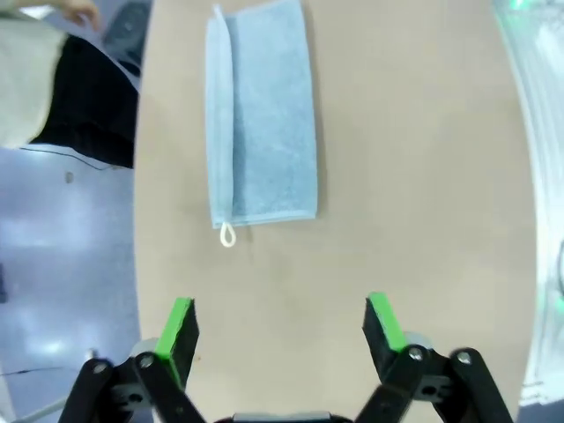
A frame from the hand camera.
**Question:** Check whether the distance from the camera to the towel at (263, 123) is below 300 millimetres.
**Answer:** No.

**Question:** Check whether the distance from the camera to the surface at (263, 270) is below 300 millimetres.
**Answer:** No.

**Question:** Check whether the distance from the camera to the surface at (419, 106) is below 900 millimetres.
**Answer:** Yes.

**Question:** Check whether the distance from the camera to the surface at (66, 331) is below 1200 millimetres.
**Answer:** No.

**Question:** Check whether the distance from the camera to the surface at (248, 341) is below 180 millimetres.
**Answer:** No.

